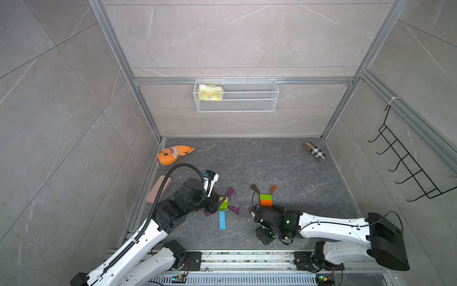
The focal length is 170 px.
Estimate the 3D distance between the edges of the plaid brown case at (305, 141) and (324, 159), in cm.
16.6
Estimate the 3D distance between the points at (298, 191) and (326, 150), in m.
0.414
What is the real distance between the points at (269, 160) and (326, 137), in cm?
49.0
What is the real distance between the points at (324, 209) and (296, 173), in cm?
24.0
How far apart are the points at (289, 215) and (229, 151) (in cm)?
64.4
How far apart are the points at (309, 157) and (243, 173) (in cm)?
44.9
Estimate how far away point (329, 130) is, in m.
1.207
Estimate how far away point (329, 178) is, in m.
1.023
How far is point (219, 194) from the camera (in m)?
0.639
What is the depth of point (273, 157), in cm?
112.0
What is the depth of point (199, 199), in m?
0.565
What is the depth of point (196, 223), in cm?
85.7
